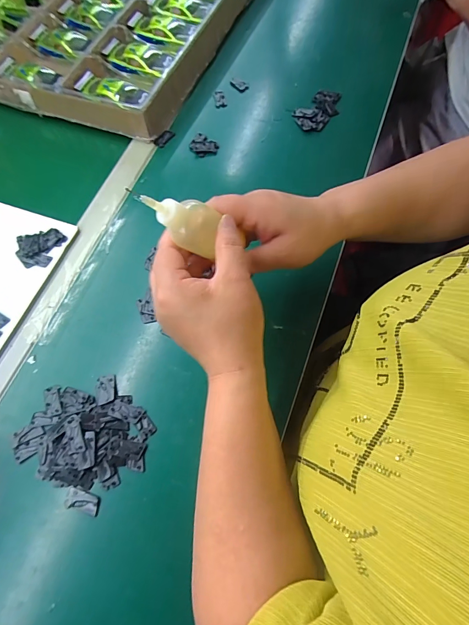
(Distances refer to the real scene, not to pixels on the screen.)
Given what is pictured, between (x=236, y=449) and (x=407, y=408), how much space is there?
11.3cm

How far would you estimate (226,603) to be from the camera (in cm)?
21.1

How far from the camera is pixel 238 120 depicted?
511mm

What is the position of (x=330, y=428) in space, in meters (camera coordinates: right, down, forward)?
(0.065, 0.081, 0.237)

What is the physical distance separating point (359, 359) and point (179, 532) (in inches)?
9.10

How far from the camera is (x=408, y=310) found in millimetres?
252

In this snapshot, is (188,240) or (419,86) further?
(419,86)

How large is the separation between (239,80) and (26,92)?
0.332 m

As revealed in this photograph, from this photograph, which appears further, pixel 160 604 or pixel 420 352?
pixel 160 604

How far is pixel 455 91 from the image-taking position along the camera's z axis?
687 mm

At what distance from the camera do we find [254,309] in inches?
9.67

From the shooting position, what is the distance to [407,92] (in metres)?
0.756

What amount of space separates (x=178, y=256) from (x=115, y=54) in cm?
48.1

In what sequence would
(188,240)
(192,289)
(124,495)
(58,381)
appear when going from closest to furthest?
(192,289) → (188,240) → (124,495) → (58,381)

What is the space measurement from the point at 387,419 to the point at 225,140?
0.438 metres

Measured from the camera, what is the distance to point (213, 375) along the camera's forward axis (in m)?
0.251

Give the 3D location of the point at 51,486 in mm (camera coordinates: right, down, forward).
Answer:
(-183, 173, 323)

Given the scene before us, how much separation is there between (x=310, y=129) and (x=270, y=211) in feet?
0.962

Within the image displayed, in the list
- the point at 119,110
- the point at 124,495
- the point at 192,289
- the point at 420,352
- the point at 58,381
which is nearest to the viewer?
the point at 420,352

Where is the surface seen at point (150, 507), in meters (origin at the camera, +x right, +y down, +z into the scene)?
(-0.083, 0.189, 0.321)

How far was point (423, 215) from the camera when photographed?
1.112 feet

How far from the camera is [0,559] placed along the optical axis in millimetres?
304

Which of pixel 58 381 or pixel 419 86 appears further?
pixel 419 86
